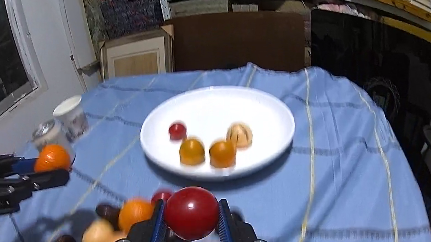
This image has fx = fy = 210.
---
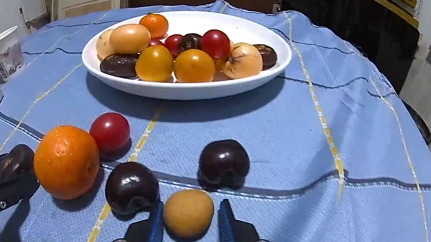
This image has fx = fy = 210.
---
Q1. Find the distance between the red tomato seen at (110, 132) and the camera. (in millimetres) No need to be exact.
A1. 139mm

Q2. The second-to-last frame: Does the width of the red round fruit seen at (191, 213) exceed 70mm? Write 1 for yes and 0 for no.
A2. 0

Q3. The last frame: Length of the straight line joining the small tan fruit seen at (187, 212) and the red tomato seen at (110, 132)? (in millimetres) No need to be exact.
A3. 78mm

